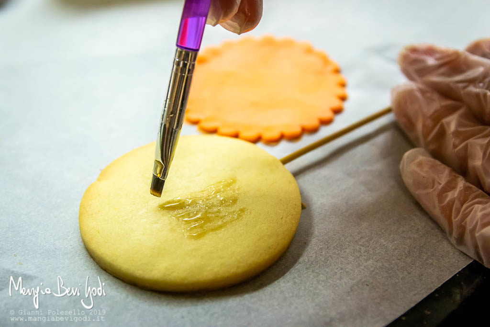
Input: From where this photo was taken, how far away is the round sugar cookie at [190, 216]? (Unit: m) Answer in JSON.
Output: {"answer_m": 0.178}
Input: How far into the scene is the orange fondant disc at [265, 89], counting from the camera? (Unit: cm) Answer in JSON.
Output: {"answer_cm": 25.2}
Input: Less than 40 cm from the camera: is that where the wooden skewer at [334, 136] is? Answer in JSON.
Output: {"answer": true}
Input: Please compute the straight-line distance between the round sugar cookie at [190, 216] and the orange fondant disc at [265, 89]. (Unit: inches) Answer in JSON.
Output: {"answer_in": 3.6}
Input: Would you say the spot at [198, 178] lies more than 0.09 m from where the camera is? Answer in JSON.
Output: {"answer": true}
